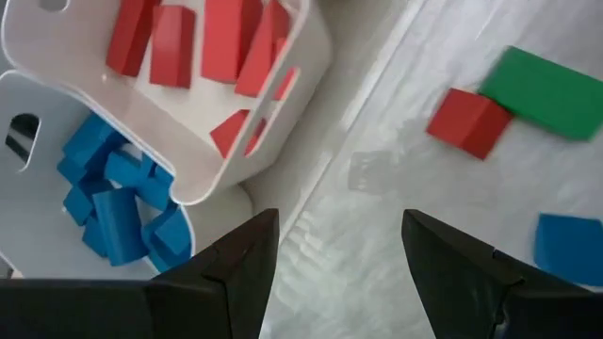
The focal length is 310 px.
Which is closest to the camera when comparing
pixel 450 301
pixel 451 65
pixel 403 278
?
pixel 450 301

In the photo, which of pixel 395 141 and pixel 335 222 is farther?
pixel 335 222

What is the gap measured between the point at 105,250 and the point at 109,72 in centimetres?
15.6

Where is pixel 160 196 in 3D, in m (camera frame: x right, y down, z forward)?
(-0.120, 0.020, 0.254)

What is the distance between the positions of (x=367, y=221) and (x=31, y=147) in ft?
0.948

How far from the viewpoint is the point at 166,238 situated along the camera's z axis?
23.7 cm

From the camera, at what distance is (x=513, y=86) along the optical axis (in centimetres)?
16.5

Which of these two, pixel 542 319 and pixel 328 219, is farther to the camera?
pixel 328 219

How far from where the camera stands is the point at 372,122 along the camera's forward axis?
0.685 feet

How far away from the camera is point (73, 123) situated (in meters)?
0.268

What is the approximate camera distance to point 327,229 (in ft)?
0.751

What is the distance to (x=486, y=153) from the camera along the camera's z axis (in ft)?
0.597

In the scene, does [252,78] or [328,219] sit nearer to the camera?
[252,78]

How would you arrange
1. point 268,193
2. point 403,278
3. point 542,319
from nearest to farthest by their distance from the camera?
point 542,319 → point 403,278 → point 268,193

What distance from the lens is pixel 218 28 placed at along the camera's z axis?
0.669ft

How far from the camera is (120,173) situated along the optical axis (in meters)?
0.270

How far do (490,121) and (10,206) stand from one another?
0.375 metres

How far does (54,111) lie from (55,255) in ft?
0.393

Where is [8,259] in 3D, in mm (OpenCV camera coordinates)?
(-226, 66, 231)

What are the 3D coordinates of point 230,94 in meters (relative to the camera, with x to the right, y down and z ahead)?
(-0.058, -0.062, 0.241)

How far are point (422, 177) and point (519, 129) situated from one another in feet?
0.202

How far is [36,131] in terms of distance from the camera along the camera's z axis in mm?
263

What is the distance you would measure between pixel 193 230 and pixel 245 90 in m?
0.095
